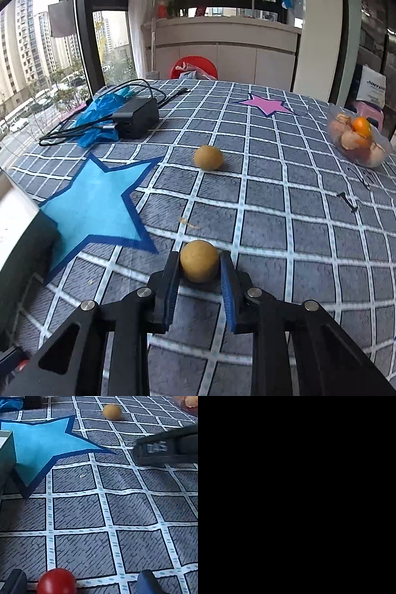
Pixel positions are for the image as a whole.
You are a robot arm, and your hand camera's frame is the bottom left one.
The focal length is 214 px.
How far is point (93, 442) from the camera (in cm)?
22.9
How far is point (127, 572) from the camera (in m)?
0.131
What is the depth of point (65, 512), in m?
0.161
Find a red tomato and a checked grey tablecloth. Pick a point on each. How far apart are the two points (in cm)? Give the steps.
Red tomato: at (57, 587), depth ≈ 10.6 cm
Checked grey tablecloth: at (121, 519), depth ≈ 16.0 cm
Difference across the image ≈ 5.6 cm
Depth difference = 16.0 − 10.6 = 5.4 cm
Distance = √(difference across the image² + depth difference²) = √(5.6² + 5.4²) = 7.8 cm
